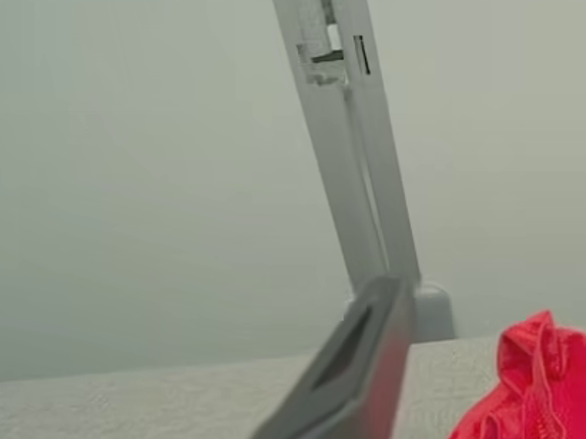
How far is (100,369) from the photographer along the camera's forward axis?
883 millimetres

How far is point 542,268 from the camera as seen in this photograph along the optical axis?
2.301 ft

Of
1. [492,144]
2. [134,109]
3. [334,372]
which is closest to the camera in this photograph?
[334,372]

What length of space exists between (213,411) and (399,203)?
1.118 feet

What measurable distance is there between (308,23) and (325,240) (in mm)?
215

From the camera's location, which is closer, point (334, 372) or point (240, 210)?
point (334, 372)

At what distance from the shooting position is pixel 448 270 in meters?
0.732

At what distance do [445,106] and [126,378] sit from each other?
0.354 meters

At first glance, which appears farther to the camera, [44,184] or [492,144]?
[44,184]

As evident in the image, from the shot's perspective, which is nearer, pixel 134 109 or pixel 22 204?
pixel 134 109

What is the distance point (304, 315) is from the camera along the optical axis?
79.0cm

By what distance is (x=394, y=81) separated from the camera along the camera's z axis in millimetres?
659

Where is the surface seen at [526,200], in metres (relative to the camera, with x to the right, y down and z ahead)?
(0.226, -0.020, 0.673)

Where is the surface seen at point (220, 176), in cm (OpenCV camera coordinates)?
(-6.5, -4.2, 74.2)

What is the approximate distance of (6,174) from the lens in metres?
0.800

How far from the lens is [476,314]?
29.40 inches

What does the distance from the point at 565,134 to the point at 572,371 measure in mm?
408

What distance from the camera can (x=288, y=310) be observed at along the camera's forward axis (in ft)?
2.603

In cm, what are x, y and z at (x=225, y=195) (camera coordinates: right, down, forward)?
(-6.1, -2.3, 74.9)

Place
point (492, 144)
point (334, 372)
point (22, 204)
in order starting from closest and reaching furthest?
point (334, 372) < point (492, 144) < point (22, 204)

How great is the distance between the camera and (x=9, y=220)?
2.699ft

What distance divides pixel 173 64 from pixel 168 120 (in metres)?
0.054

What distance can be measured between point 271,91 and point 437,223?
0.201 metres
